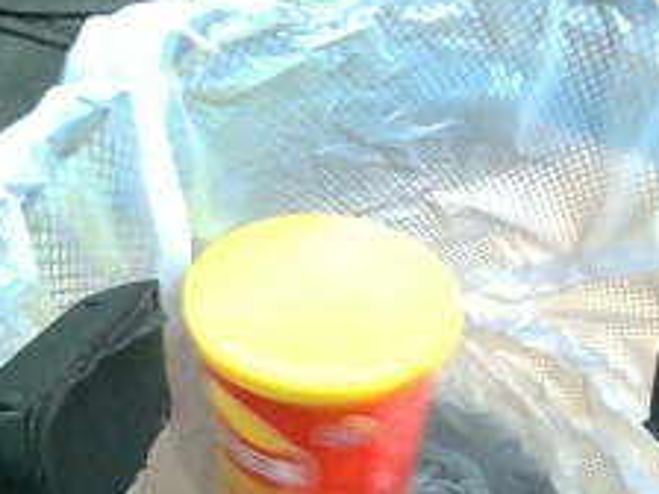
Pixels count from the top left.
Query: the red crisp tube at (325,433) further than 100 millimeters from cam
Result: Yes.
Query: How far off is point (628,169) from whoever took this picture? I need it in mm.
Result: 202 millimeters.
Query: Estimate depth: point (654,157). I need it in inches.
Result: 7.6 inches.
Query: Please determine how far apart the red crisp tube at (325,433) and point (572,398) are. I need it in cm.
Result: 16.3 centimeters.
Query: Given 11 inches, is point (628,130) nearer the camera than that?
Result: Yes.
